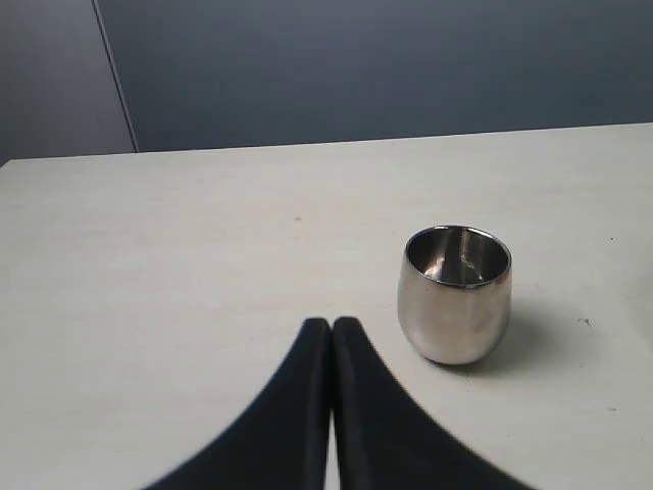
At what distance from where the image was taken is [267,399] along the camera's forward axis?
3.17 inches

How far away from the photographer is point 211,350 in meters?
0.39

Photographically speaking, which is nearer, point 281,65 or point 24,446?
point 24,446

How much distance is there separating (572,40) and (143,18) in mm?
758

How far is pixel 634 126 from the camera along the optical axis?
727 millimetres

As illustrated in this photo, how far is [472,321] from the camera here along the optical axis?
12.86 inches

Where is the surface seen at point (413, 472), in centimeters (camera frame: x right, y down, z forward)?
(1.1, 3.0, 6.1)

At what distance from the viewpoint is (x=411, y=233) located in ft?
1.70

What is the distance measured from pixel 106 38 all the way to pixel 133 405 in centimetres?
75.1

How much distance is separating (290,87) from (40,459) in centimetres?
75.9

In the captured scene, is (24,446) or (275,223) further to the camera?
(275,223)

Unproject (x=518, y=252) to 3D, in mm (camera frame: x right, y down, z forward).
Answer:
(183, 29, 476)

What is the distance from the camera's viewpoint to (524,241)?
493mm

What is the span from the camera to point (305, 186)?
0.62 m

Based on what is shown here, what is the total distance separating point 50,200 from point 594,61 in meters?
0.92

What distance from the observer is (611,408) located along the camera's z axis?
0.33 metres

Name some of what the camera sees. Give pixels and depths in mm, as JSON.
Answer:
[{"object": "cup", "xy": [455, 296], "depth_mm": 319}]

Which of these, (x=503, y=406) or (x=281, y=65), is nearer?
(x=503, y=406)
